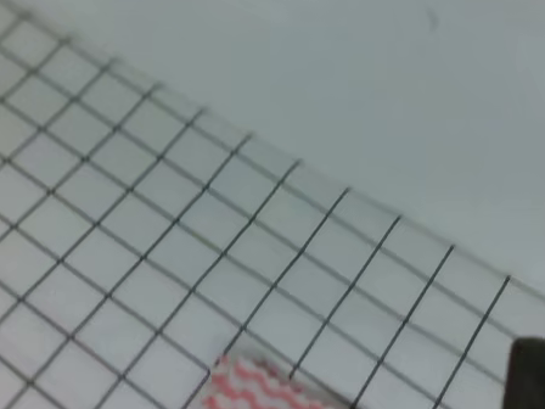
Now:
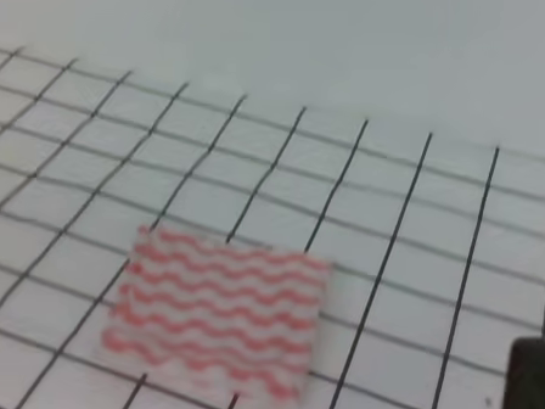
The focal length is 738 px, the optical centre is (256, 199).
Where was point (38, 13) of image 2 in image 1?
[170, 81]
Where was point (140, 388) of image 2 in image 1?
out of view
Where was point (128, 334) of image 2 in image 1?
out of view
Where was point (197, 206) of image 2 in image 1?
[272, 326]
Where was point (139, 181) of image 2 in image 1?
[229, 290]
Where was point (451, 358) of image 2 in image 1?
out of view
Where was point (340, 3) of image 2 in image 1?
[445, 176]
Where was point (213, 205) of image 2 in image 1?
[288, 329]
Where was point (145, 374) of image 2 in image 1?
out of view
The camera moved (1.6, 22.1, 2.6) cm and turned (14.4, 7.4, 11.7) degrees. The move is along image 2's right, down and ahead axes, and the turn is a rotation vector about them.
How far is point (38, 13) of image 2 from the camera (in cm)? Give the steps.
In image 1: (170, 81)
Lens distortion: small
Without the rotation = (170, 81) rotated by (-14.4, -7.4, -11.7) degrees = (69, 296)
Disparity in y = 296 - 13 = 283 px
Pixels from centre = 296 - 199 = 97 px
Depth = (focal length * move down - pixels from centre * move ahead) / disparity = (738 * 22.1 - 97 * 2.6) / 283 = (16309.8 - 252.2) / 283 = 16057.6 / 283 = 56.7 cm
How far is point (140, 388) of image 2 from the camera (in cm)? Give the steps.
In image 1: out of view, so can't triangulate
Depth ~ 37.1 cm
